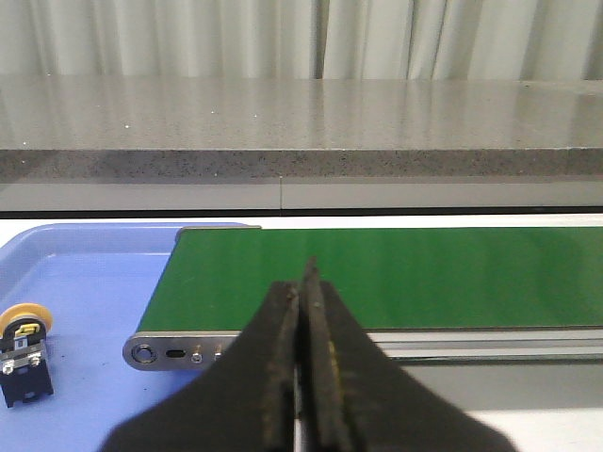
Prompt: Quick one: depth of the point at x=52, y=282? Measure in mm. Roughly is fine.
Response: 471

Prompt: I'm trying to figure out if the blue tray located at x=95, y=283 or the green belt located at x=397, y=272 is closer to the camera. Which?
Response: green belt

Prompt: Let me check the distance from the blue tray located at x=95, y=283 to the green belt located at x=397, y=272. Measure in mm. Roughly is fine.
Response: 301

Prompt: Compute the depth of the button located at x=22, y=340 in camera coordinates. Measure in mm. Roughly is fine.
Response: 339

Prompt: Measure how far the button located at x=22, y=340 and the point at x=147, y=195 are from each other. Measure in mm. Roughly is fine.
Response: 297

Prompt: The point at x=147, y=195 is how far from the camera? Measure in mm. Roughly is fine.
Response: 614

